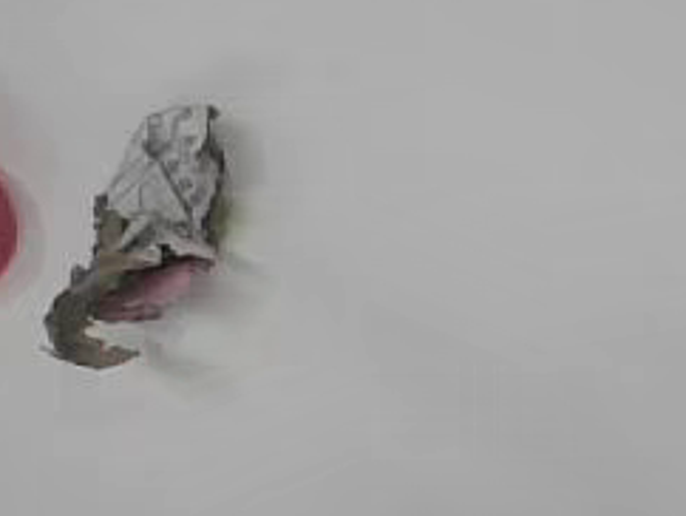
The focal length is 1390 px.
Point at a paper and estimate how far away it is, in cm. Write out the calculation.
Pixel: (154, 216)
Edges: (97, 367), (211, 107)
Size in pixels = √((211 − 97)² + (367 − 107)²) = 284 px
Real size ≈ 6.8 cm
Distance = focal length × real size / size in pixels = 1390 × 6.8 / 284 = 33.3 cm
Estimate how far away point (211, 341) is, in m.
0.342
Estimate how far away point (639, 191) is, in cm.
32.4
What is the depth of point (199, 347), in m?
0.342
